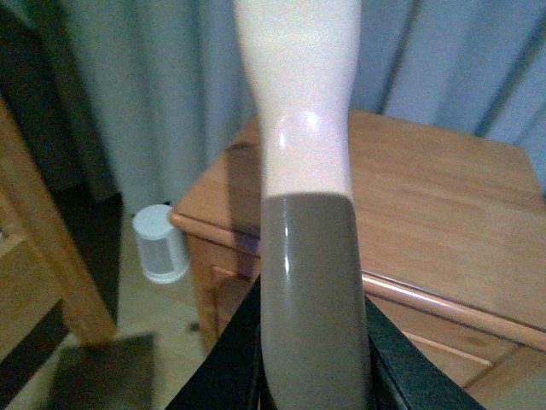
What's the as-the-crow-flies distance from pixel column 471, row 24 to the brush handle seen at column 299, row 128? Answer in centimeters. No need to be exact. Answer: 57
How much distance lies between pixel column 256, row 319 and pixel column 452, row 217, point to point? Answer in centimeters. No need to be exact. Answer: 43
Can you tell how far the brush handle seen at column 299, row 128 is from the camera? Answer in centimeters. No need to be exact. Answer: 9
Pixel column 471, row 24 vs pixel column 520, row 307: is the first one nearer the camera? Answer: No.
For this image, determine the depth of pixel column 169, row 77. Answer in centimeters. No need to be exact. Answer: 68
